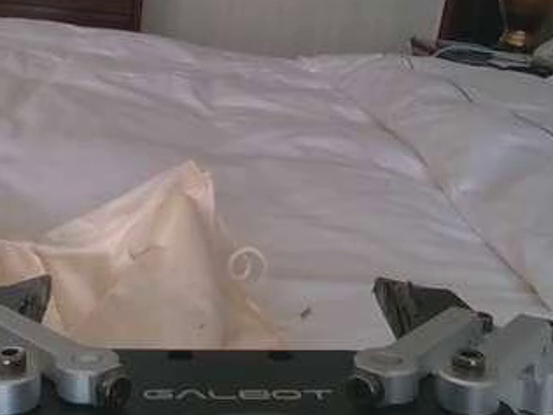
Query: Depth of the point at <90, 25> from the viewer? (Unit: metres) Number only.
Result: 3.003
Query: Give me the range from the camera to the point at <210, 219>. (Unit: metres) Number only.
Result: 0.574
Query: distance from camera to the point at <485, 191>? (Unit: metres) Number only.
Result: 0.787
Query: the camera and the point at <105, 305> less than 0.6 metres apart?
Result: Yes.
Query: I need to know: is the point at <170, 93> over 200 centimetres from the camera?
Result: No.
